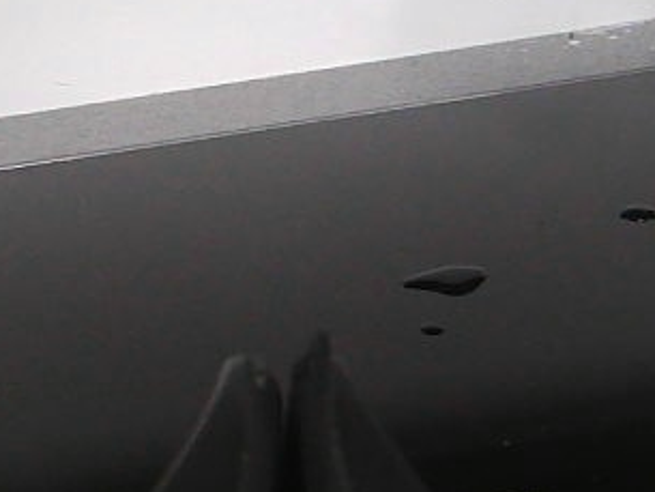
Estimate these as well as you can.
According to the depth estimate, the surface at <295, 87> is 53.8 cm from the camera.
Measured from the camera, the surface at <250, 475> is 8.5 cm away.
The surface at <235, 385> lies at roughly 10.3 cm from the camera.
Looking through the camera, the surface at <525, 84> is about 50.0 cm away.
